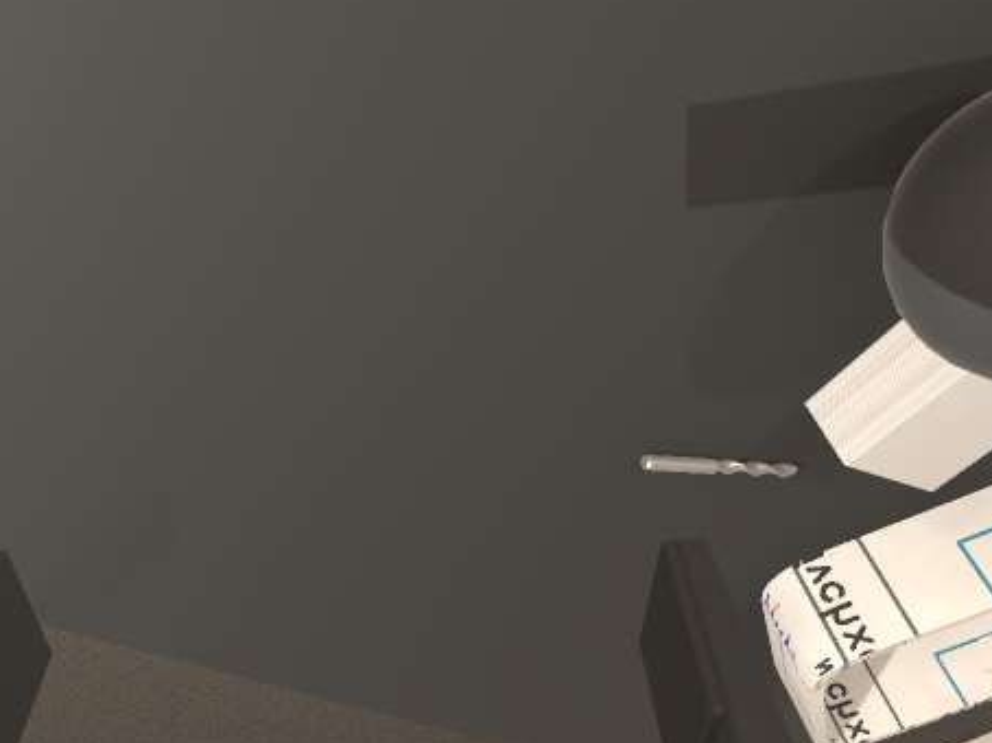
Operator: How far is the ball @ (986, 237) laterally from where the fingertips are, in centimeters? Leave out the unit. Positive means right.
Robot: 12.0
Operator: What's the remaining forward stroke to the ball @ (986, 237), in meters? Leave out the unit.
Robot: 0.087
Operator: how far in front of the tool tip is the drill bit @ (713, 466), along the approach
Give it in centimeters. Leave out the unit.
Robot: 14.6
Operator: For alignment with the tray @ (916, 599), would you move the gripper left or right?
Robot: right
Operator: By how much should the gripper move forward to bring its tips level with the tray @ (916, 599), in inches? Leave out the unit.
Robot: 6.0
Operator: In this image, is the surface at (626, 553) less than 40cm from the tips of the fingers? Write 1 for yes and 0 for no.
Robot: 1
